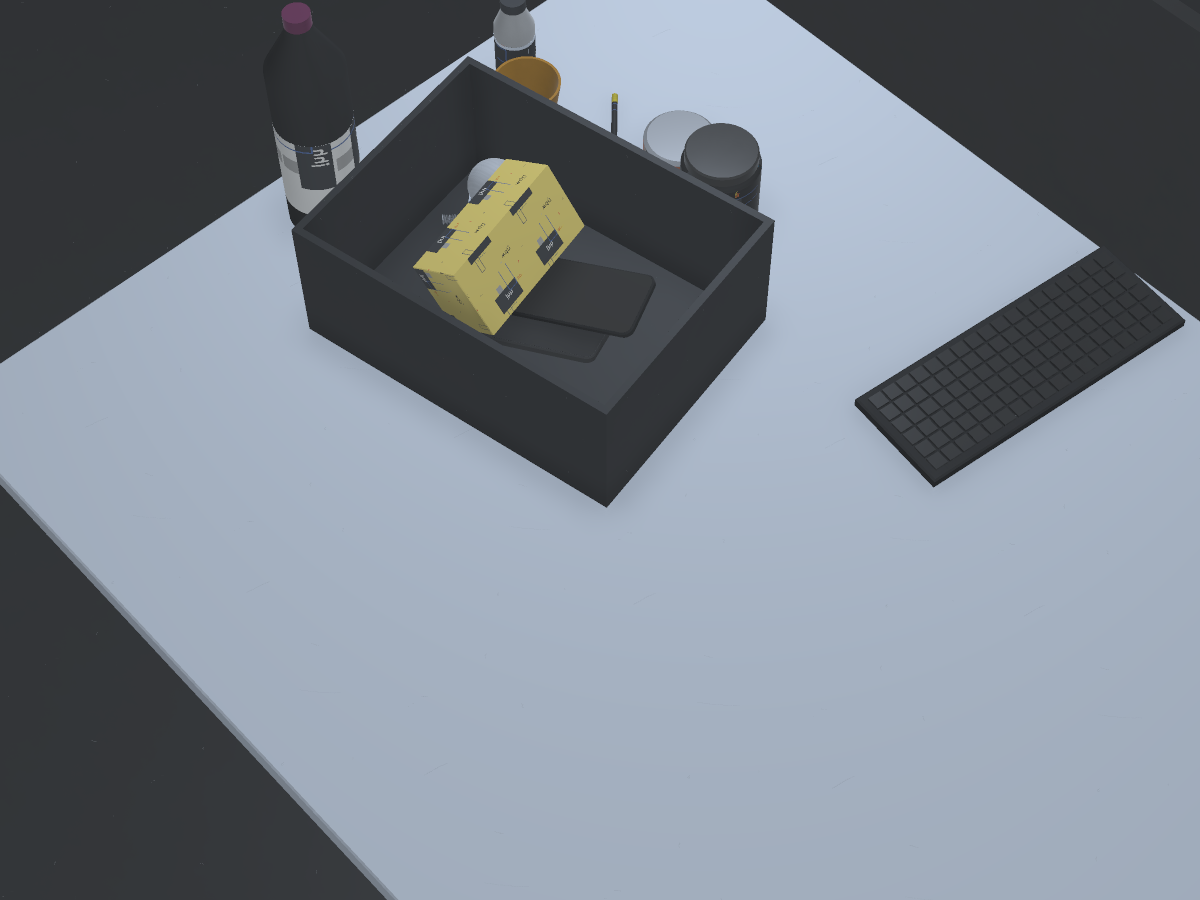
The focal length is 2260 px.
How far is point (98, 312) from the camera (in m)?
2.492
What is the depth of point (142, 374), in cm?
244.5
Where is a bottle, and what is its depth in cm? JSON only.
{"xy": [309, 111], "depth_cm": 237.4}
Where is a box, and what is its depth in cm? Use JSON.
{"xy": [500, 245], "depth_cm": 228.4}
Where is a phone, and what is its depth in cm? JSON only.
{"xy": [589, 298], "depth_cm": 233.1}
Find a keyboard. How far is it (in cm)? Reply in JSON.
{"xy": [1018, 365], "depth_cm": 242.6}
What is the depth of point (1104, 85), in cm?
246.9
